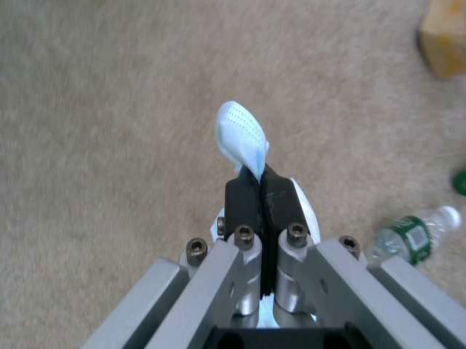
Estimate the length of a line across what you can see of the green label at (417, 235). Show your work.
Real size: about 3.8 cm
Endpoints: (405, 243), (427, 229)
Size in the image = sqrt((427 - 405)^2 + (243 - 229)^2) = 26 px
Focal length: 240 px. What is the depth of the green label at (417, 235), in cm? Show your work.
Depth = focal length * real size / size in the image = 240 * 3.8 / 26 = 35.1 cm
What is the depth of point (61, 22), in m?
0.285
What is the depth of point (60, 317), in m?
0.265
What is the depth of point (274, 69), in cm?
36.2
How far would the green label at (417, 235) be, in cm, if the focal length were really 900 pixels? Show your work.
Depth = focal length * real size / size in the image = 900 * 3.8 / 26 = 131.5 cm
